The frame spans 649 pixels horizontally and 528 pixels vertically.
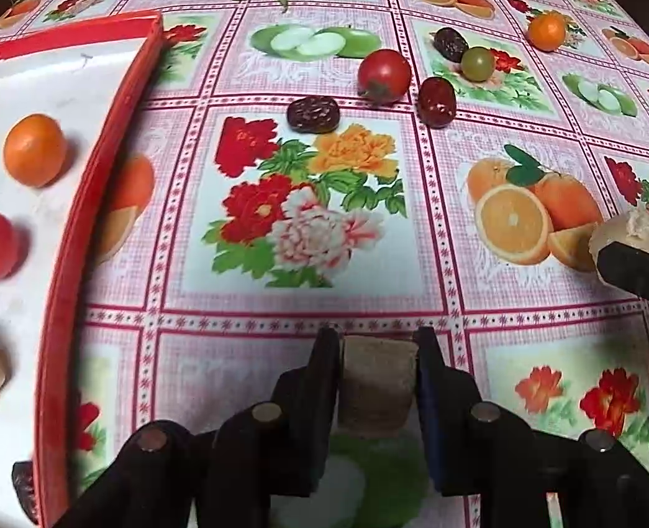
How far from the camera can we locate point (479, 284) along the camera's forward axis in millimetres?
155

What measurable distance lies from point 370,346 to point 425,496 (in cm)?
6.5

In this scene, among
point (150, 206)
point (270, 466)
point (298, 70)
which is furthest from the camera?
point (298, 70)

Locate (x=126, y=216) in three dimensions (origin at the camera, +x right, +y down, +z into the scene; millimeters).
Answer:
(-92, -20, 158)

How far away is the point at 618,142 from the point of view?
0.210 m

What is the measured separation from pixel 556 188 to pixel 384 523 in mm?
190

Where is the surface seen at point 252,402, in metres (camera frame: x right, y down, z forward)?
(-0.027, 0.050, 0.130)

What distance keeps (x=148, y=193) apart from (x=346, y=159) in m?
0.097

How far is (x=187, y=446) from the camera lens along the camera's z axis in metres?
0.075

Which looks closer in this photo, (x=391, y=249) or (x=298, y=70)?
(x=391, y=249)

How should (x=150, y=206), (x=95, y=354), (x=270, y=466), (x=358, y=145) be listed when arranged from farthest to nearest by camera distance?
(x=358, y=145) → (x=150, y=206) → (x=95, y=354) → (x=270, y=466)

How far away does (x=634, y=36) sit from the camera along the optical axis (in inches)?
11.49

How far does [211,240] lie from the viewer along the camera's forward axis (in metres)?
0.156

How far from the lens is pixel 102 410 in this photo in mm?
122

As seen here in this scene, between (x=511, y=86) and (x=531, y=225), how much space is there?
0.118 metres

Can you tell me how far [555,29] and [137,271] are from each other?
1.127 feet

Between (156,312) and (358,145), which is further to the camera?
(358,145)

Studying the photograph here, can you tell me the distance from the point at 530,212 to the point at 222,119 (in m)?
0.168

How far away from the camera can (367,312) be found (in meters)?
0.147

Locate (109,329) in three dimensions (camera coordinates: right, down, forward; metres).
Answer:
(-0.088, 0.027, 0.136)

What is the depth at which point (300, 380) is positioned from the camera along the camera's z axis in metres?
0.097

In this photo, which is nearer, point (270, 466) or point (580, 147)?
point (270, 466)

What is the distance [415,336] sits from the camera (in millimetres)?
115
